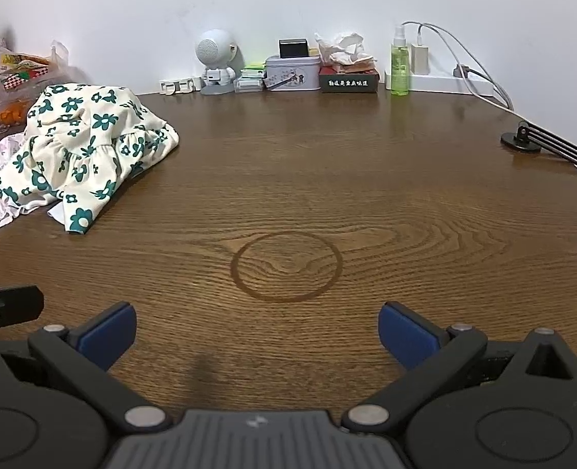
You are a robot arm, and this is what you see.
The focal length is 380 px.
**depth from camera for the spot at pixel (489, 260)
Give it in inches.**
Close to 9.1in.

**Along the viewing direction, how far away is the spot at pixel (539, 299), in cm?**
Roughly 19.8cm from the viewpoint.

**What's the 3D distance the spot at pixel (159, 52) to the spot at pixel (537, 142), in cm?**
About 65.8cm apart.

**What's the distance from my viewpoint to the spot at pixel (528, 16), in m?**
Estimated at 0.470m.

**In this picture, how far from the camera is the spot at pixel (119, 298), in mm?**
Roughly 220mm.

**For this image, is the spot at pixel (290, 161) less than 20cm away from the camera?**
no

